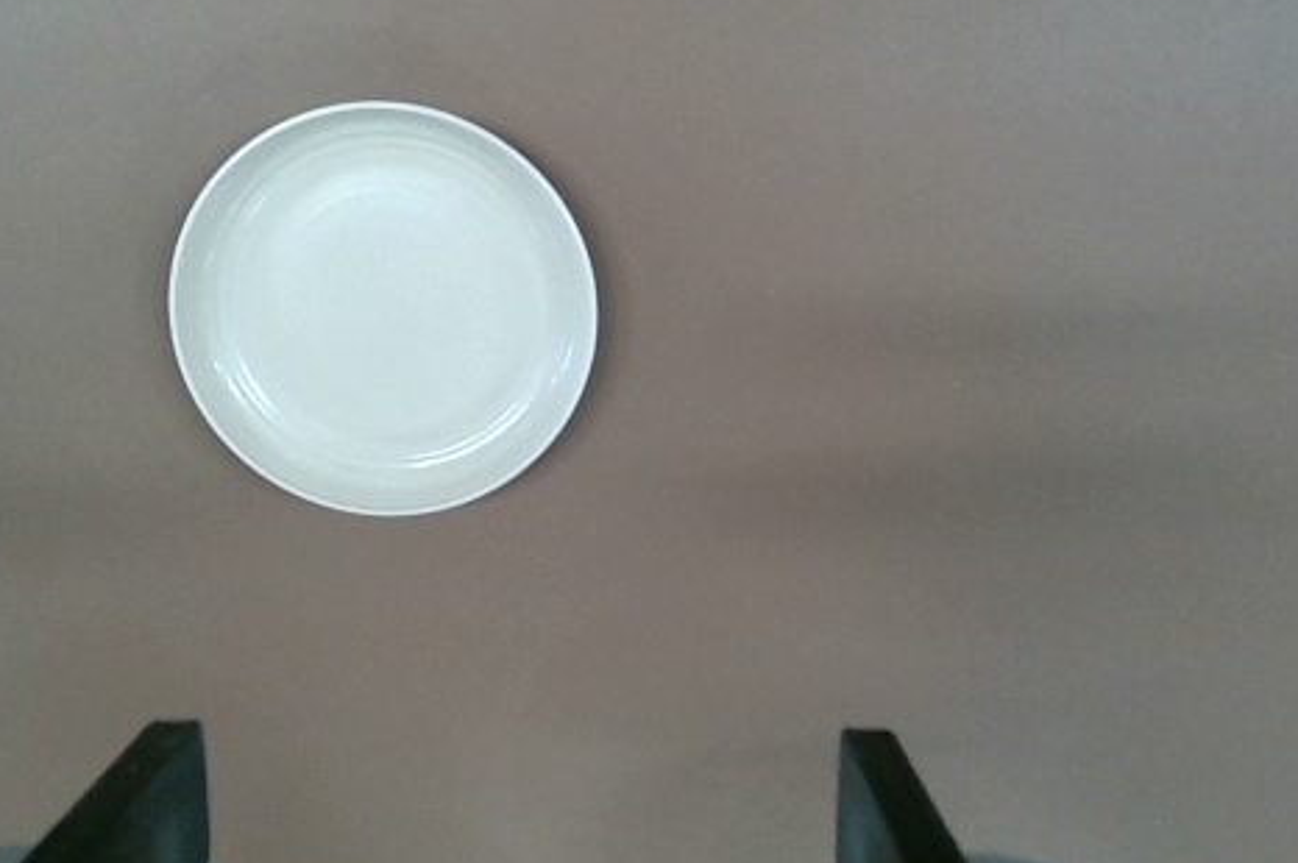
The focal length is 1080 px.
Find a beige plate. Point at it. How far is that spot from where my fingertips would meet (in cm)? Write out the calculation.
Where the fingertips would meet: at (532, 753), depth ≈ 16.4 cm
Beige plate: at (382, 307), depth ≈ 52.5 cm
Forward = object depth - fingertip depth = 52.5 - 16.4 = 36.1 cm
Right of the fingertips ≈ -9.6 cm
Down from the fingertips ≈ -8.6 cm
Straight-line distance = √(forward² + right² + down²) = √(36.1² + (-9.6)² + (-8.6)²) = 38.3 cm
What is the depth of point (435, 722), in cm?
58.7
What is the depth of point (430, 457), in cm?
54.1
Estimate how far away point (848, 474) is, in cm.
55.8
